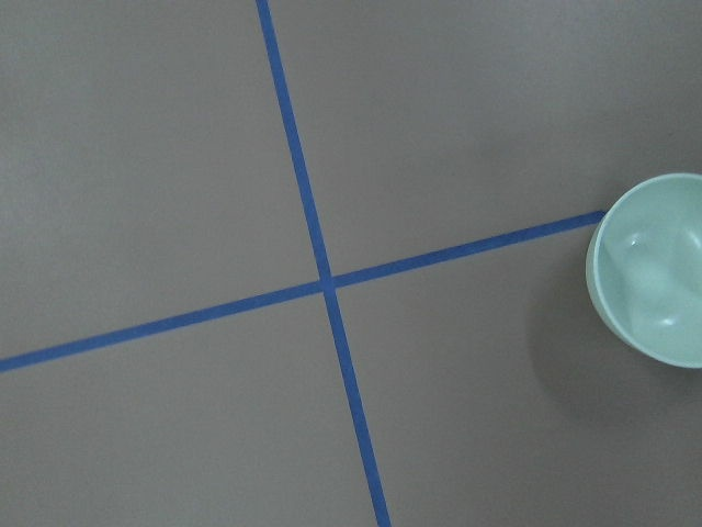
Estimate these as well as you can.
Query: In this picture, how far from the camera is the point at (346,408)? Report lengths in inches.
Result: 15.7 inches.
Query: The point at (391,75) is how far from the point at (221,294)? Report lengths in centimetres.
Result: 23.0 centimetres.
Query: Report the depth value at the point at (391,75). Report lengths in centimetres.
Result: 42.9 centimetres.
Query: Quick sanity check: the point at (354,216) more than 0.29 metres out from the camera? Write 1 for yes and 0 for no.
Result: 1
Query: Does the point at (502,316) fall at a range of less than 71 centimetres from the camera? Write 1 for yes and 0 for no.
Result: 1
